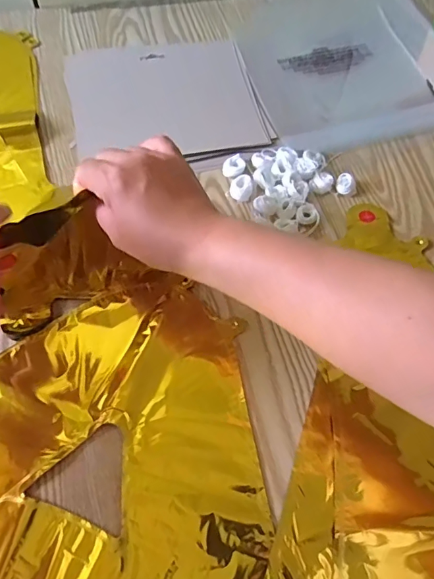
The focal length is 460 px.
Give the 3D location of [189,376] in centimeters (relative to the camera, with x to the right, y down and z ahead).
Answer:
(-2.2, 7.0, 36.2)

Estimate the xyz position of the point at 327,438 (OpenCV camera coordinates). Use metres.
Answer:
(0.085, 0.115, 0.339)

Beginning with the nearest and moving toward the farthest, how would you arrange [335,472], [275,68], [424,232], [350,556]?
[350,556] < [335,472] < [424,232] < [275,68]

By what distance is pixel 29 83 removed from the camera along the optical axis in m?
0.541

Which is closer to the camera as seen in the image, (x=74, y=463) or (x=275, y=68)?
(x=74, y=463)

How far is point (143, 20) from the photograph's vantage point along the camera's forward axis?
2.008ft

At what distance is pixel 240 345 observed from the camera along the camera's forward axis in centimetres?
37.7

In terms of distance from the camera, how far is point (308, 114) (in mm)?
524

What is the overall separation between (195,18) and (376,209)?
1.189 feet

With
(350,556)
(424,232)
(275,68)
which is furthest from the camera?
(275,68)

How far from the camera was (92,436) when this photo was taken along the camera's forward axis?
337 mm

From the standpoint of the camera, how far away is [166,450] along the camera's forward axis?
0.331m

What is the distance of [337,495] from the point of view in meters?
0.317

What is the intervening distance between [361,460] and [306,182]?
0.872ft

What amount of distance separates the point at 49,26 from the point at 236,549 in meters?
0.619

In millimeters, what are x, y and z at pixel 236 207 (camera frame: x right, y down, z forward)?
(19, -78, 455)

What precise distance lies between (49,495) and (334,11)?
2.140ft

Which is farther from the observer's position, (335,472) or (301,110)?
(301,110)

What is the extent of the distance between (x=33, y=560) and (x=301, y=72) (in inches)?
21.80

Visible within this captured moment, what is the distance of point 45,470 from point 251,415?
15.7cm

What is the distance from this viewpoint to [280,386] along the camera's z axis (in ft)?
1.183

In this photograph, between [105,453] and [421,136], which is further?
[421,136]

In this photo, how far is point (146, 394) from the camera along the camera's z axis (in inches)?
13.93
